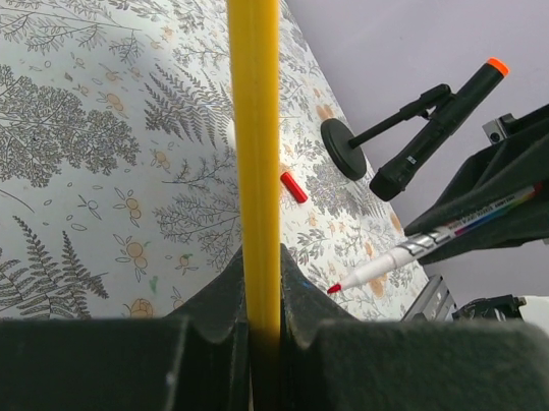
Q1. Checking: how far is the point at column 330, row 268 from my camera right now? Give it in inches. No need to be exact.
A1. 19

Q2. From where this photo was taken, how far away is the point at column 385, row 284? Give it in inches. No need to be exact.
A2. 23

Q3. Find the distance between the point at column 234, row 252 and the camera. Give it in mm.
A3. 357

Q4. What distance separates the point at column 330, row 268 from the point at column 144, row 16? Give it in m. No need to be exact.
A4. 0.35

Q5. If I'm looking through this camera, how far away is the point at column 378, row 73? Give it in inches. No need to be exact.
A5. 31

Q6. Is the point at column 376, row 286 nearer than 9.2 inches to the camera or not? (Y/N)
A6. N.

